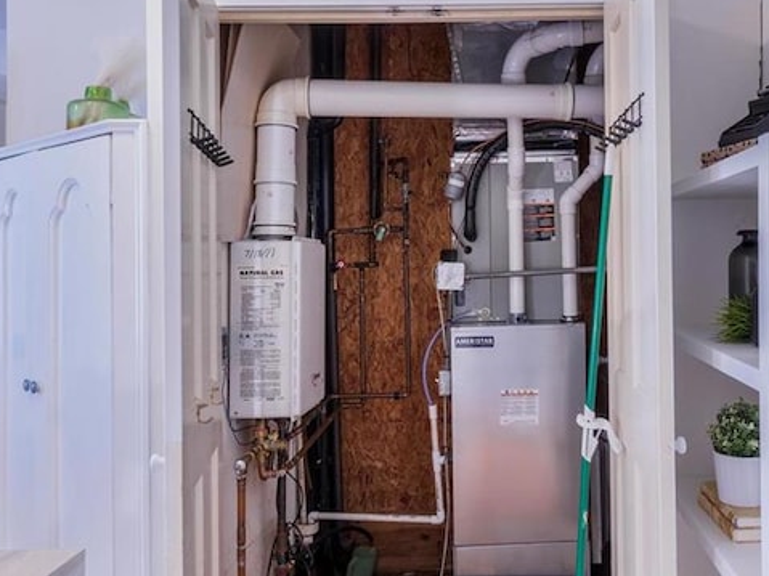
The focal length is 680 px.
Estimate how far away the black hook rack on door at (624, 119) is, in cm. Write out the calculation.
Opposite edges: (644, 97), (603, 141)
Real size ~ 14.7 cm
Apparent size = sqrt((644 - 603)**2 + (141 - 97)**2) = 60 px
Depth = focal length * real size / apparent size = 680 * 14.7 / 60 = 166.6 cm
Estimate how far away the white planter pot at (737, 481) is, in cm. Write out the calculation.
Opposite edges: (736, 456), (736, 508)
Real size ~ 11.3 cm
Apparent size = 508 - 456 = 52 px
Depth = focal length * real size / apparent size = 680 * 11.3 / 52 = 147.8 cm
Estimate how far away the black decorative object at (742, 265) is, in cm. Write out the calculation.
Opposite edges: (743, 229), (741, 300)
Real size ~ 16.3 cm
Apparent size = sqrt((743 - 741)**2 + (300 - 229)**2) = 71 px
Depth = focal length * real size / apparent size = 680 * 16.3 / 71 = 156.1 cm
